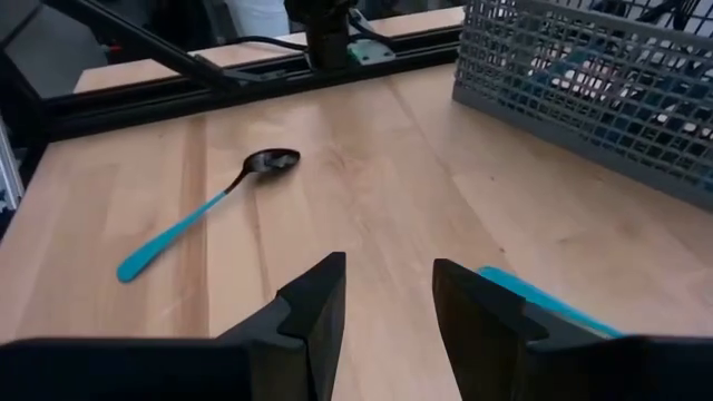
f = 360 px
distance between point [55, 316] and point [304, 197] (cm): 21.6
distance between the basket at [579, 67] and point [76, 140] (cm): 55.1
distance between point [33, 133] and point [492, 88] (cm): 52.4
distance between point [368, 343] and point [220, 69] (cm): 36.1
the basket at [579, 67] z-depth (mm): 323
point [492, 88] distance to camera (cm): 39.7
